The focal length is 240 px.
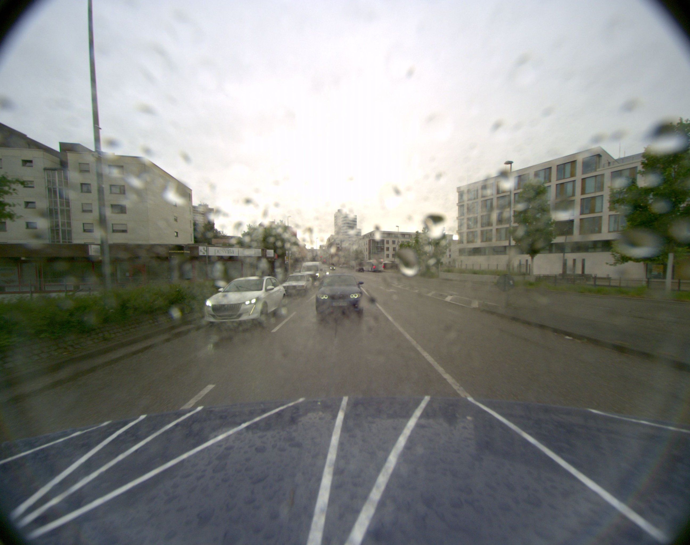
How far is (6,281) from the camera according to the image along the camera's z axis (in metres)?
17.4

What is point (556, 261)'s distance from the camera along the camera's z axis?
4366 centimetres

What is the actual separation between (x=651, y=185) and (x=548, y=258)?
39.8m

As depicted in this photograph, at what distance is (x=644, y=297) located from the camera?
1110 cm

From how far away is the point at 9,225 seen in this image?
14.9ft

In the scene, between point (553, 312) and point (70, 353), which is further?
point (553, 312)

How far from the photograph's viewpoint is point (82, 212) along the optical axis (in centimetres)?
3342

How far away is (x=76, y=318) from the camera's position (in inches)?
209

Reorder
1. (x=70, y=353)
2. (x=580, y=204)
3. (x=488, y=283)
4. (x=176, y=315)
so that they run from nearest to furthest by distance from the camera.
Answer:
(x=70, y=353) < (x=176, y=315) < (x=488, y=283) < (x=580, y=204)

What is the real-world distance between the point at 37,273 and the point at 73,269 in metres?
2.55

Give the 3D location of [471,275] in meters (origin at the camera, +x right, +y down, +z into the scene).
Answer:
(12.43, 0.00, 24.17)

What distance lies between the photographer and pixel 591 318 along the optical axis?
25.0 feet

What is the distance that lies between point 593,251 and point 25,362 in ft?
194

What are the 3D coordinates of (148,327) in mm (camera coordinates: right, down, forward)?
(-5659, 1491, 6921)

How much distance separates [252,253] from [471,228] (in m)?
49.8

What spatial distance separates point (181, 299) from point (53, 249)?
21.0m

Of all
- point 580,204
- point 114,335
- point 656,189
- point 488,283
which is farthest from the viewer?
point 580,204

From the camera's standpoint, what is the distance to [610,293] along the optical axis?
12.2m

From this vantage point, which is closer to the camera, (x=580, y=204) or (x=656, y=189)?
(x=656, y=189)

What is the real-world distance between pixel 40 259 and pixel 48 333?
2481cm

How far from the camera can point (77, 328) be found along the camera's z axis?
5372 mm

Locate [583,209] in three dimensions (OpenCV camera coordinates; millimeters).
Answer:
(39183, -10913, 39961)

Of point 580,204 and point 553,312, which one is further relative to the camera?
point 580,204
